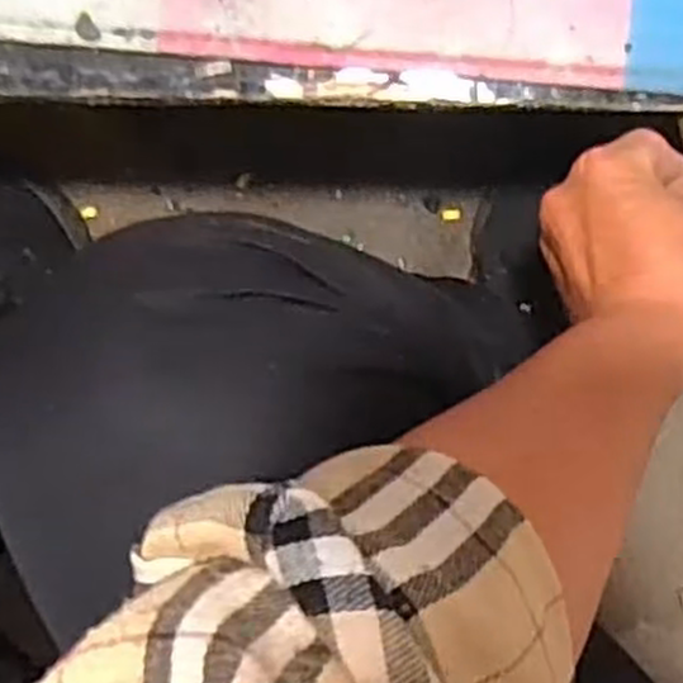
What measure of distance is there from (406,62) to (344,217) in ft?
0.976

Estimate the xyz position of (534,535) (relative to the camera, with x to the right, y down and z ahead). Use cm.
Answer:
(4.9, 4.8, 24.2)

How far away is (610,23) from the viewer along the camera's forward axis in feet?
1.321

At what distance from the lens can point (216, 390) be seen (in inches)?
11.58

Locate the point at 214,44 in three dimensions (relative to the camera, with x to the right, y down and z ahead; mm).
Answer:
(-54, -130, 421)

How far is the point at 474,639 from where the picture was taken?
0.214 meters

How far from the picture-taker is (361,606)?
0.197 meters

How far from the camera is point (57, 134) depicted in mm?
728

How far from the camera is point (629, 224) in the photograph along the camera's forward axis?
0.354 metres

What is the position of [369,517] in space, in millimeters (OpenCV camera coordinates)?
(7, 40, 228)

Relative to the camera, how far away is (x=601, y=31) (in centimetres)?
40.4

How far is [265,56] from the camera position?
42.2 centimetres

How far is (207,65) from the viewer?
1.408 feet
